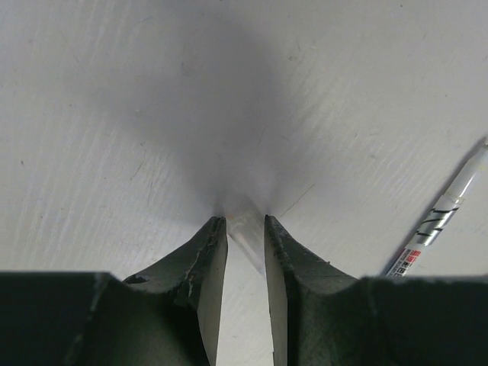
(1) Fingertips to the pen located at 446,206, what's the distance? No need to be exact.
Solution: 10 cm
